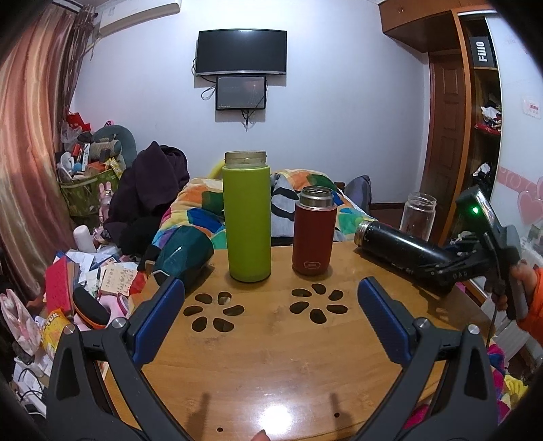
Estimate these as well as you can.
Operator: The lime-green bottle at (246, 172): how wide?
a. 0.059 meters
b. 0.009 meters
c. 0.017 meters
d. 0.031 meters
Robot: a
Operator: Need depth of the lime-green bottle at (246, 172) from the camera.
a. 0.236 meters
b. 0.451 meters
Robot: a
